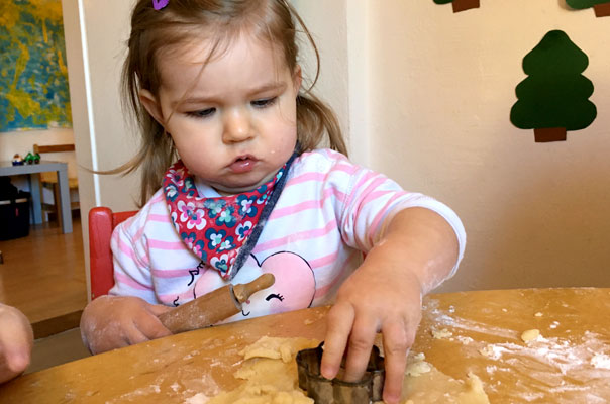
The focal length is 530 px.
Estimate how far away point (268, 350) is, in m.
0.55
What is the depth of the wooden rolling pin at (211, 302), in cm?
63.2
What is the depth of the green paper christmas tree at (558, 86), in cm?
122.9
